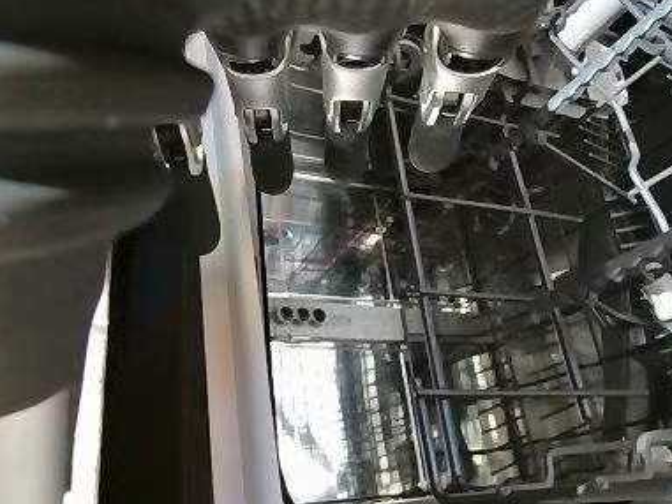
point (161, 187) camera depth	0.060 m
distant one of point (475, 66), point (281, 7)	point (475, 66)
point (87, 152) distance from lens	0.052 m
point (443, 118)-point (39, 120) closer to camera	point (39, 120)
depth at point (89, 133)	0.052 m
